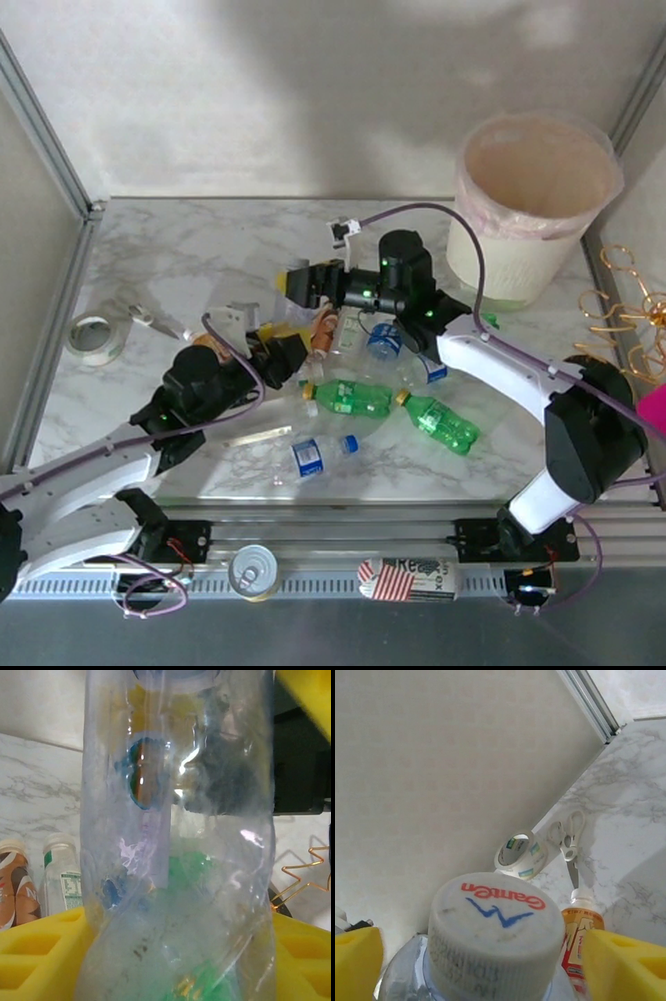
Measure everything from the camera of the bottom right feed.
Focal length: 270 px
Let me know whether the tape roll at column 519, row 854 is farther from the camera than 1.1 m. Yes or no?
no
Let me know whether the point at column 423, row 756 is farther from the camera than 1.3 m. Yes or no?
no
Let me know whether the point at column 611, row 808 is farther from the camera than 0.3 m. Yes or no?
yes
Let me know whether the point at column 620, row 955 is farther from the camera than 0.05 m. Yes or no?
yes
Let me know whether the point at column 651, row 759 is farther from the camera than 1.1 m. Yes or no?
no
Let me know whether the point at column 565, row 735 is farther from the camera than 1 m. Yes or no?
no
